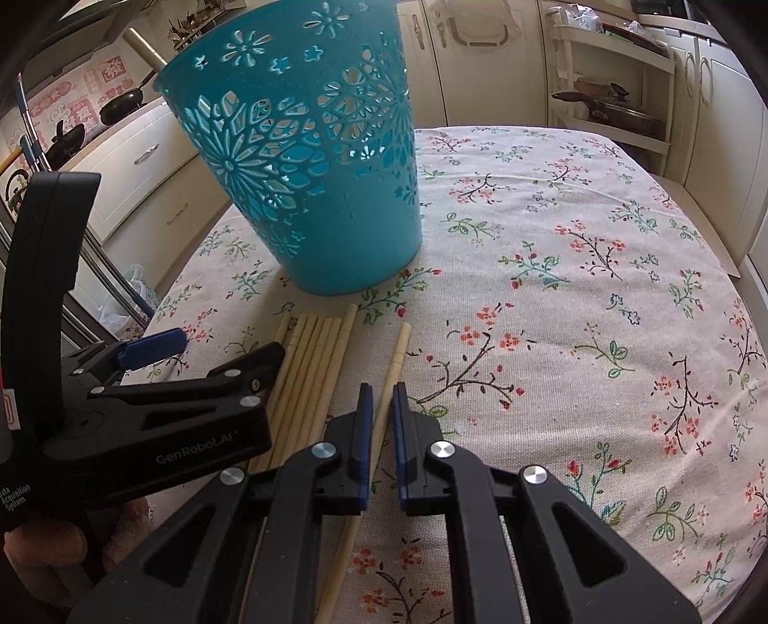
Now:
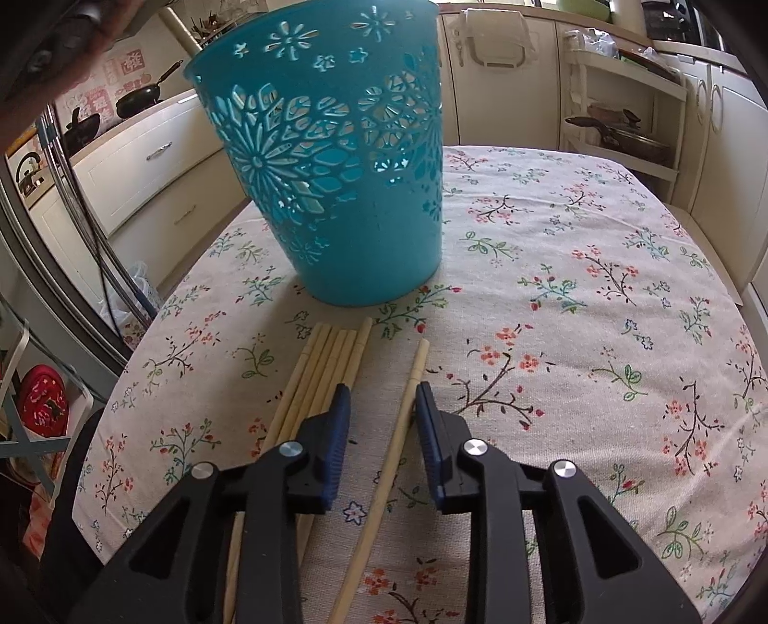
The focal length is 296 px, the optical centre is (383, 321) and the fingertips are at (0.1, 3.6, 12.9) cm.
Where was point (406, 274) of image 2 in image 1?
[385, 259]
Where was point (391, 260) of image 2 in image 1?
[368, 248]
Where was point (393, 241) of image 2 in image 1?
[368, 229]
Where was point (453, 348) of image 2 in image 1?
[433, 330]
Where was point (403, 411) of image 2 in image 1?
[385, 394]
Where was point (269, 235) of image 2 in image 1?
[253, 231]
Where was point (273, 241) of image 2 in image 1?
[257, 237]
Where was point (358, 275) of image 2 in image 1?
[337, 264]
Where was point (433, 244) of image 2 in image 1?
[411, 228]
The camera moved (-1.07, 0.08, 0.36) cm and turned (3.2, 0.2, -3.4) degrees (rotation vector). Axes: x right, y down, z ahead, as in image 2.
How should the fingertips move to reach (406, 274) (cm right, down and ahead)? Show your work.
Same point in image 1: (385, 259)
Lens distortion: small
Corrected for the turn = (385, 259) rotated by (-3.2, -0.2, 3.4) degrees = (387, 276)
Disparity in x = 387 - 406 = -19 px
Pixels from centre = 387 - 383 = 4 px
Depth = (focal length · move right - pixels from centre · move ahead) / disparity = (296 · (-1.07) - 4 · 0.36) / (-19) = (-316.72 - 1.44) / (-19) = -318.16 / (-19) = 16.7 cm
Right of the camera = (x - centre x) · depth / focal length = (406 - 383) · 16.7 / 296 = 1.3 cm
Down from the camera = (y - centre y) · depth / focal length = (274 - 321) · 16.7 / 296 = -2.7 cm
Offset = (right, down, depth) - fingertips = (1.3, -2.7, 16.7) - (0.1, 3.6, 12.9) = (1.2, -6.3, 3.8) cm
Between the fingers? no
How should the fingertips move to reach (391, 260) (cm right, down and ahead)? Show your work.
Same point in image 1: (368, 248)
Lens distortion: small
Corrected for the turn = (368, 248) rotated by (-3.2, -0.2, 3.4) degrees = (371, 265)
Disparity in x = 371 - 391 = -20 px
Pixels from centre = 371 - 383 = -12 px
Depth = (focal length · move right - pixels from centre · move ahead) / disparity = (296 · (-1.07) - (-12) · 0.36) / (-20) = (-316.72 - (-4.32)) / (-20) = -312.4 / (-20) = 15.6 cm
Right of the camera = (x - centre x) · depth / focal length = (391 - 383) · 15.6 / 296 = 0.4 cm
Down from the camera = (y - centre y) · depth / focal length = (260 - 321) · 15.6 / 296 = -3.2 cm
Offset = (right, down, depth) - fingertips = (0.4, -3.2, 15.6) - (0.1, 3.6, 12.9) = (0.3, -6.8, 2.7) cm
Between the fingers? no
